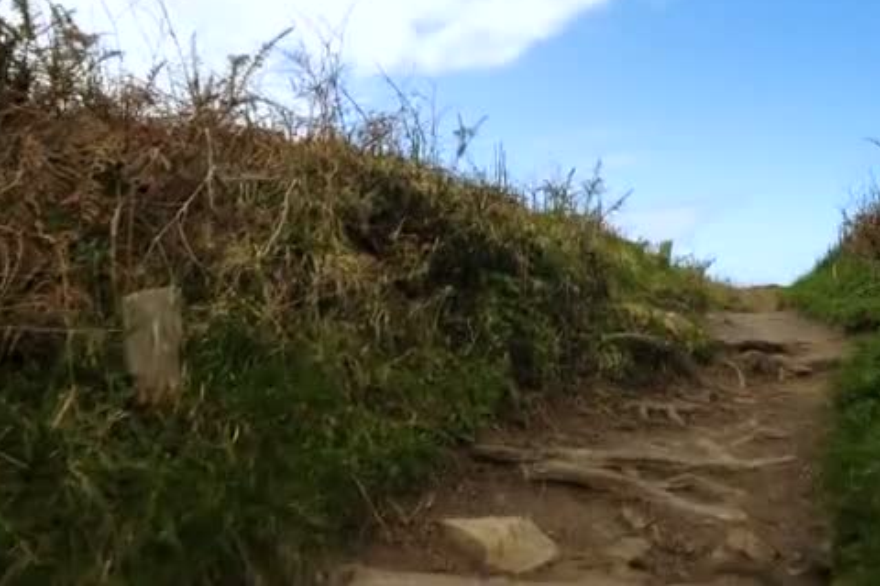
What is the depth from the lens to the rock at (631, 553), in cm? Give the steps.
Edge pixels: (604, 551), (650, 551)
Physical size parallel to the image plane ≈ 17.1 cm
Apparent size = 650 − 604 = 46 px
Focal length ≈ 1240 px
Depth = focal length × physical size ÷ apparent size = 1240 × 17.1 ÷ 46 = 461.0 cm
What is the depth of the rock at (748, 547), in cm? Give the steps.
Edge pixels: (720, 545), (776, 553)
Physical size parallel to the image plane ≈ 21.3 cm
Apparent size = √((776 − 720)² + (553 − 545)²) = 57 px
Depth = focal length × physical size ÷ apparent size = 1240 × 21.3 ÷ 57 = 463.4 cm
